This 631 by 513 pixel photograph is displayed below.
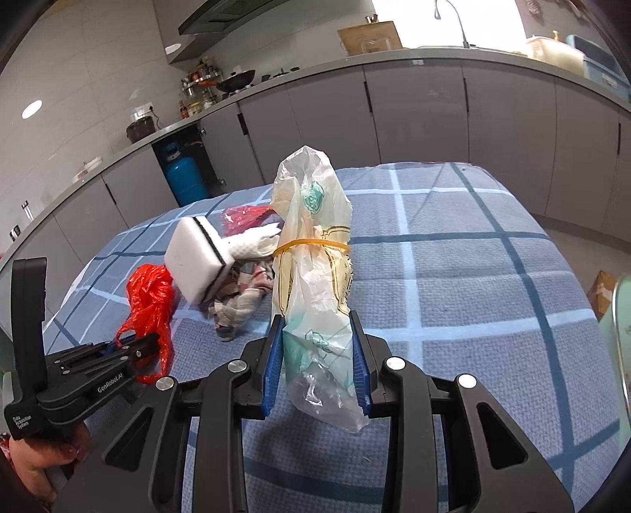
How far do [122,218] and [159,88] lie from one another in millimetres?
1367

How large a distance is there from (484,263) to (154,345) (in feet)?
0.965

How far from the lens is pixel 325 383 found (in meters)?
0.101

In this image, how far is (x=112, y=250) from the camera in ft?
1.450

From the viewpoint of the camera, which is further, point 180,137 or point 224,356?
point 180,137

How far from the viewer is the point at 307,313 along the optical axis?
0.354 ft

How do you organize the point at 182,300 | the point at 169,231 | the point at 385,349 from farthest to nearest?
the point at 169,231 → the point at 182,300 → the point at 385,349

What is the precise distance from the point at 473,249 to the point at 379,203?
0.427ft

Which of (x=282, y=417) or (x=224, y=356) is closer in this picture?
(x=282, y=417)

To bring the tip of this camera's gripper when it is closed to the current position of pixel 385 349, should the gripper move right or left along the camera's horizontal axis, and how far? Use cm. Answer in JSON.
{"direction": "right", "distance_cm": 2.7}

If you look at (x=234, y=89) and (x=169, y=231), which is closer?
(x=169, y=231)

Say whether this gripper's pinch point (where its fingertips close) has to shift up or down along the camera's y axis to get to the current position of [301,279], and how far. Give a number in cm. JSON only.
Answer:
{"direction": "up", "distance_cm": 2.7}

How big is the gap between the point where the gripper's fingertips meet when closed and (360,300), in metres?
0.065

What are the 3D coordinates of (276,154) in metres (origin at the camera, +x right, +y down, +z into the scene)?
(-0.216, -0.635, 1.370)

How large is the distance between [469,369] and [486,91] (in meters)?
1.041

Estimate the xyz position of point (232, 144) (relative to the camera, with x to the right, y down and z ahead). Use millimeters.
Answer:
(-544, -783, 1475)

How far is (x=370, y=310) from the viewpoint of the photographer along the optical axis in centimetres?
17.4

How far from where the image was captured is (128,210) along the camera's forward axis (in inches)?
46.69

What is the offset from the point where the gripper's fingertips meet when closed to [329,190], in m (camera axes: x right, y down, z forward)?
(0.009, -0.077, 0.010)

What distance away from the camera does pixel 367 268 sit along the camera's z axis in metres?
0.209

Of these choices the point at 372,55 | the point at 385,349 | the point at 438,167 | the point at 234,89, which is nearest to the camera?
the point at 385,349

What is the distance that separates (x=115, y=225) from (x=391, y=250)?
157.6cm

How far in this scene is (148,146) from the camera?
3.935ft

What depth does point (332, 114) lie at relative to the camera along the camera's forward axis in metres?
1.031

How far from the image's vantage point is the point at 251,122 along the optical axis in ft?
4.233

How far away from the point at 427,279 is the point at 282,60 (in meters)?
1.974

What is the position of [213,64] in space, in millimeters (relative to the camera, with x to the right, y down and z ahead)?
(-929, -1835, 1606)
